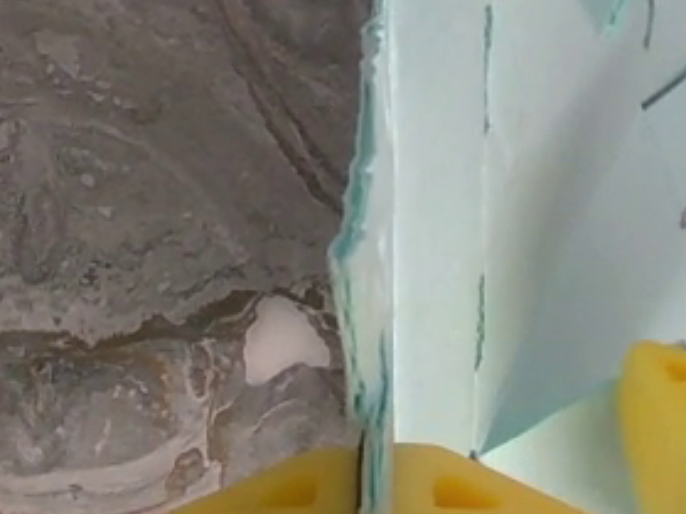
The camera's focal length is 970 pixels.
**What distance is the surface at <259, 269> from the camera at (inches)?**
~8.3 in

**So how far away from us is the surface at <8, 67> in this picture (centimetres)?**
~18.2 cm

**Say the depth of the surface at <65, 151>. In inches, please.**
~7.4 in

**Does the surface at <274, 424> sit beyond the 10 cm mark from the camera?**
yes

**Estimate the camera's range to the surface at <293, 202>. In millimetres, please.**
~217 mm

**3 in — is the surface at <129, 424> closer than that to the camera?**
no

